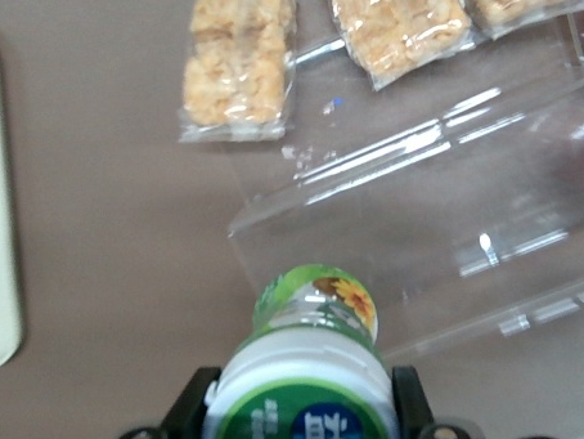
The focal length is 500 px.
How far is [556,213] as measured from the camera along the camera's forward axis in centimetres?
34.4

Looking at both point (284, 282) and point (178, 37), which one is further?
point (178, 37)

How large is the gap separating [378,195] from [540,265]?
13.4cm

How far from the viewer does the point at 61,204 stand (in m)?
0.390

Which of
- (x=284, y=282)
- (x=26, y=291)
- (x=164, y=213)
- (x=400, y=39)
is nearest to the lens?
(x=284, y=282)

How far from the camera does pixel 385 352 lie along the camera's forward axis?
1.262 feet

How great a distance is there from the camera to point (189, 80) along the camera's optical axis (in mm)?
311

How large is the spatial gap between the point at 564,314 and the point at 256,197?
25.0 centimetres

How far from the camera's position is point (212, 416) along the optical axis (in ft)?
0.426

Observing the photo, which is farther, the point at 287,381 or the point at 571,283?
the point at 571,283

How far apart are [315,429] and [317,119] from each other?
0.257m

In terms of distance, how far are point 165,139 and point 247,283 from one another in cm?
12.3

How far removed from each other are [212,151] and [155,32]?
0.090m

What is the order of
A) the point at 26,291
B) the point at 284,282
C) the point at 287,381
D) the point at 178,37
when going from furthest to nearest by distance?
the point at 26,291, the point at 178,37, the point at 284,282, the point at 287,381

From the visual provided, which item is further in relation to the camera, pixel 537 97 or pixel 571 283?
pixel 571 283

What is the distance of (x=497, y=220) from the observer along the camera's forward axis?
0.351 meters

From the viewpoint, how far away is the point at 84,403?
1.395ft

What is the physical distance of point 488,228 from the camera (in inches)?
13.90

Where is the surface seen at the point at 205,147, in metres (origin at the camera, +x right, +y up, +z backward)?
(-0.062, 0.052, -0.367)

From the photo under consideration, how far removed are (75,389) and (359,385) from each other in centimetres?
36.8

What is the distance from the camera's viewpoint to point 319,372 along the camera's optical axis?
0.126 m

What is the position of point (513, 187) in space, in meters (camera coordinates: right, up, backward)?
(0.160, 0.023, -0.344)

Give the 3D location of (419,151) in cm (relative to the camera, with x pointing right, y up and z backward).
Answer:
(9.2, 4.9, -34.8)
